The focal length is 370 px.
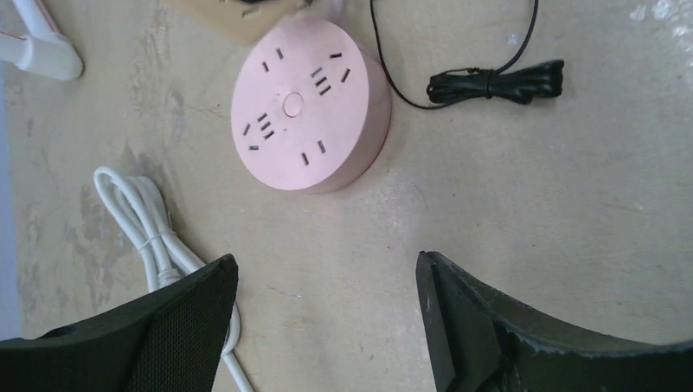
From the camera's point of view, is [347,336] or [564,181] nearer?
[564,181]

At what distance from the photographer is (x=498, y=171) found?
18.7cm

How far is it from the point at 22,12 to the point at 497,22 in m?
0.50

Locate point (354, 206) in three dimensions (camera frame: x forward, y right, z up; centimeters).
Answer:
(22.8, 0.5, -0.6)

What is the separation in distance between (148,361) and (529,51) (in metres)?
0.20

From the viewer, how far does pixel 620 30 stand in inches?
6.40

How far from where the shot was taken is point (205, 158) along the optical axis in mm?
297

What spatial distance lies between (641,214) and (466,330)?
11.9 cm

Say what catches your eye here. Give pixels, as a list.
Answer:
- bundled white cable (145,223)

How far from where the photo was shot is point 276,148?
223 millimetres

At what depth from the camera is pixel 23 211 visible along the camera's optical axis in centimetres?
46.6

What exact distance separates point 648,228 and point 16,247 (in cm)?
64.0

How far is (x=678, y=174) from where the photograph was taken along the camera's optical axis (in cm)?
15.1

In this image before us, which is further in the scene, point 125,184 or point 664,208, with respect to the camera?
point 125,184

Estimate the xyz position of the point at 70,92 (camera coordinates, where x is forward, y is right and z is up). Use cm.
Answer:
(41.2, -30.4, 11.4)

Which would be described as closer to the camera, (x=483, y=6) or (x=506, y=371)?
(x=506, y=371)

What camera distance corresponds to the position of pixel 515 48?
185mm

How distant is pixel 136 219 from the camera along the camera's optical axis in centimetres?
30.5
